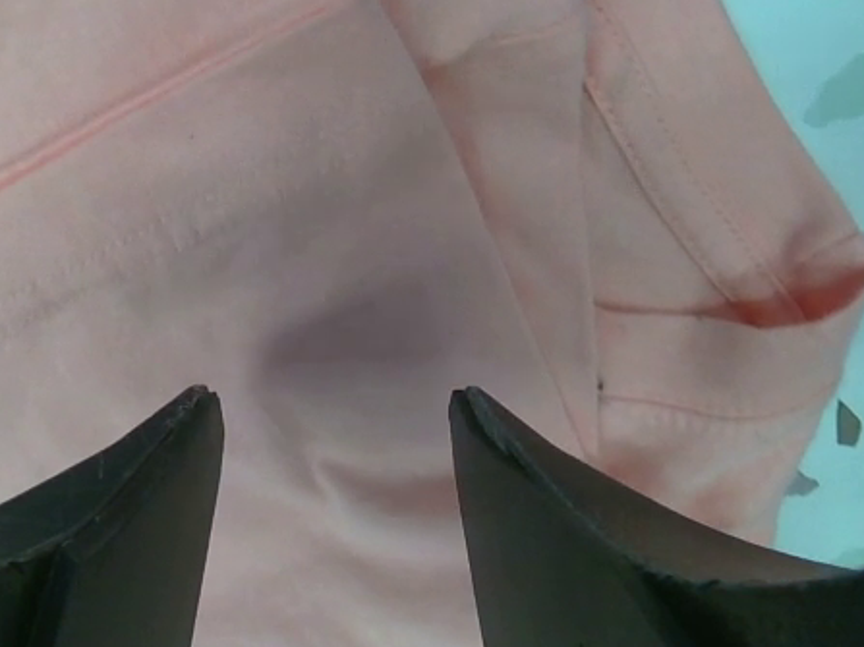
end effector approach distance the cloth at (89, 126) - 4.7 centimetres
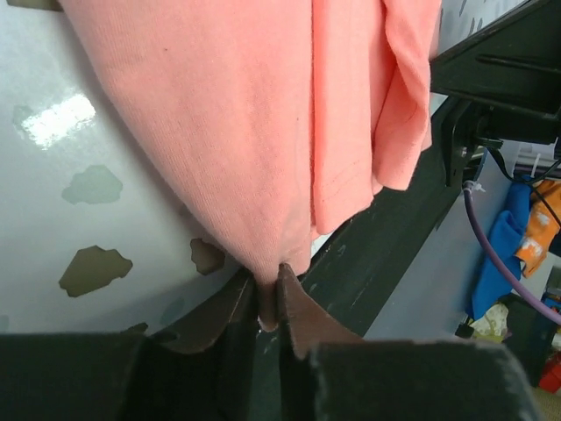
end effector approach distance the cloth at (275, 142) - 1.4 centimetres
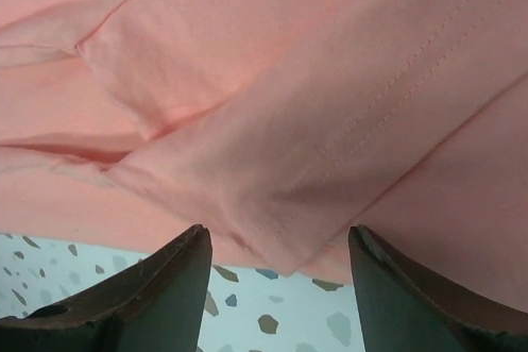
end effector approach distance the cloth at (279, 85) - 4.7 centimetres
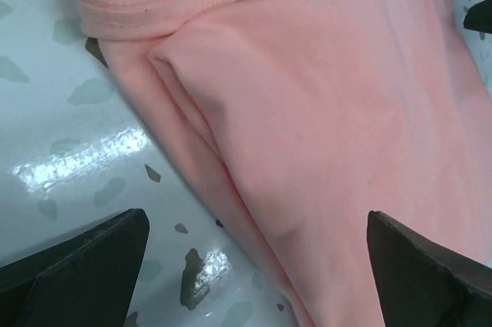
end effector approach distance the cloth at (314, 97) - 6.3 centimetres
